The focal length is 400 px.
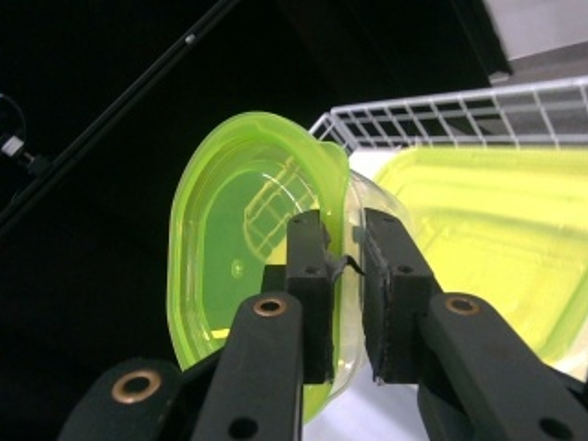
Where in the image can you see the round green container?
(239, 248)

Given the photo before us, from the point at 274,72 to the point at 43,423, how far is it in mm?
1234

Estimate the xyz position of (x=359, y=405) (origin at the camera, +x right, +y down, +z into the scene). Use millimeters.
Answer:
(75, 211, 452)

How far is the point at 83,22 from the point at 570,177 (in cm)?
115.4

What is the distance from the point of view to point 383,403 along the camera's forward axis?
1.426 feet

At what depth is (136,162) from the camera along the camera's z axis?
1132 millimetres

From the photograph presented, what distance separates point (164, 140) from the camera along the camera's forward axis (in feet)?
3.807

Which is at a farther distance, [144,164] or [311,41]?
[311,41]

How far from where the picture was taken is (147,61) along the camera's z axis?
1.096 m

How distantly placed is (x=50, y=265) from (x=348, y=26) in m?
1.201

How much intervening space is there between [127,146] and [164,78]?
216 millimetres

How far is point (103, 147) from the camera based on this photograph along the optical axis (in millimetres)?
1075

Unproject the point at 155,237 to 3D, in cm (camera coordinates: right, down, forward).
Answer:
(-41.5, 5.2, 121.2)

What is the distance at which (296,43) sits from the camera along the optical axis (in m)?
1.310

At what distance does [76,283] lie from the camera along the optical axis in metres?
1.110

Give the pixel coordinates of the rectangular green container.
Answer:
(513,239)

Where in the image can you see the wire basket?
(561,105)

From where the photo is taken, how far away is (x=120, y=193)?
3.700 feet

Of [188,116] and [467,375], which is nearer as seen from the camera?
[467,375]
